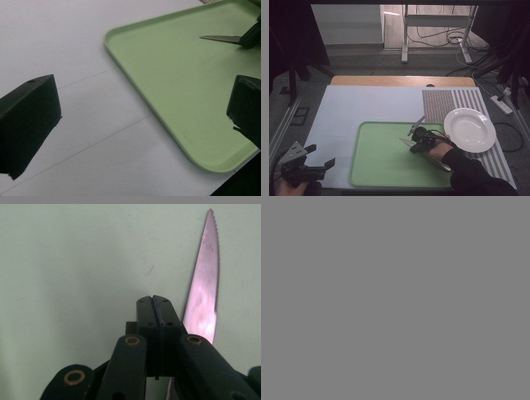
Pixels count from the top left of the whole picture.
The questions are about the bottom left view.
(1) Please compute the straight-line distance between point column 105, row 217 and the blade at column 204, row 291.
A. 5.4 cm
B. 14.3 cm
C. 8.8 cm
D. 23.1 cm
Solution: C. 8.8 cm
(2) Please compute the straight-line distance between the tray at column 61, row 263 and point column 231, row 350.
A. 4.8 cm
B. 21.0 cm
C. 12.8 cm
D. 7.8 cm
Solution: C. 12.8 cm
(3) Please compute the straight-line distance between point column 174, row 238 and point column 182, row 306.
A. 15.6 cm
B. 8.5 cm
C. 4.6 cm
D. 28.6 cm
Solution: C. 4.6 cm
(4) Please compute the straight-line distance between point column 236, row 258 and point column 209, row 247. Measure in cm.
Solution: 1.7 cm
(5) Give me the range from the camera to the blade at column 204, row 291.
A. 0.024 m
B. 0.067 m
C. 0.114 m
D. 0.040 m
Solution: C. 0.114 m
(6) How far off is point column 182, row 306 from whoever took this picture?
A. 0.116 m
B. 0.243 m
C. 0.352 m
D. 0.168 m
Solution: A. 0.116 m
